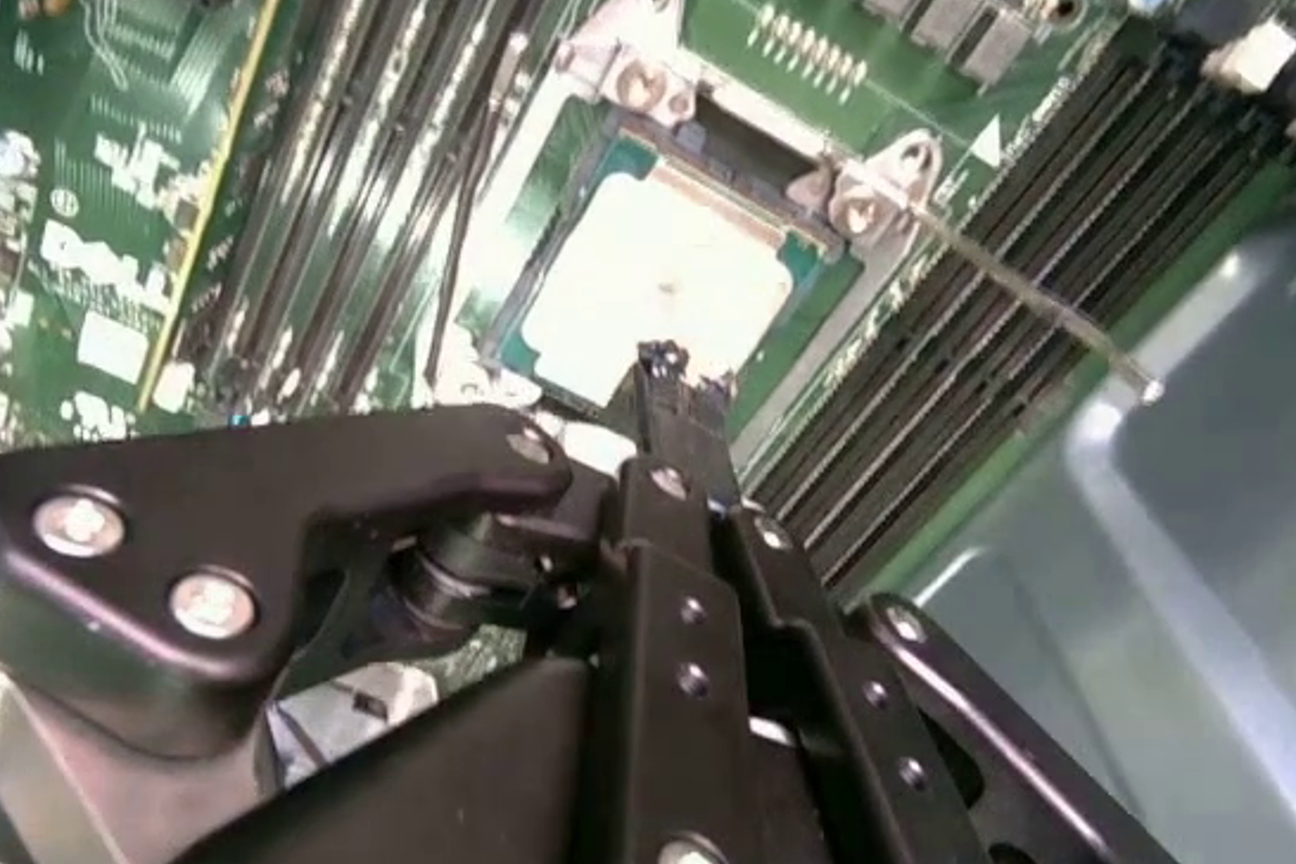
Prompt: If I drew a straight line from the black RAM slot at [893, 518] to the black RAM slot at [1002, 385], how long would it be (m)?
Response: 0.038

